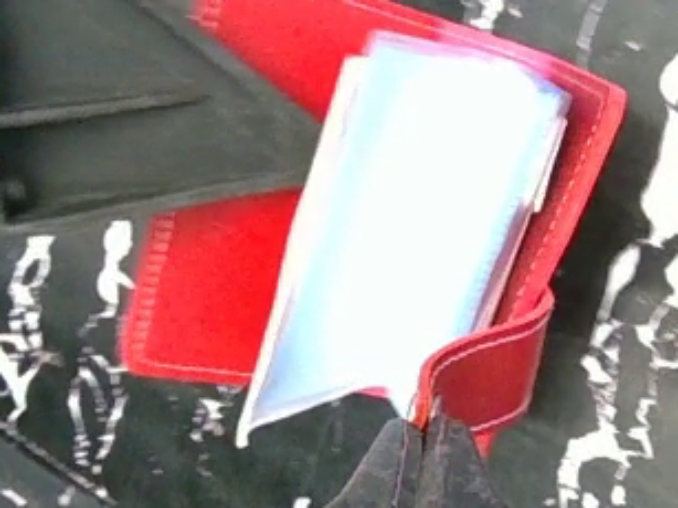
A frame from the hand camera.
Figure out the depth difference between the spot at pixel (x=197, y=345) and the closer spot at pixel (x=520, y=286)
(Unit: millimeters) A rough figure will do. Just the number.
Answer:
39
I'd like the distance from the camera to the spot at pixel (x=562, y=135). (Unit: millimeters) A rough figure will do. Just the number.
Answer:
204
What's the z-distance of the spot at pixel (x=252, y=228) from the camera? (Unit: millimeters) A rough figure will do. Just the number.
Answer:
241
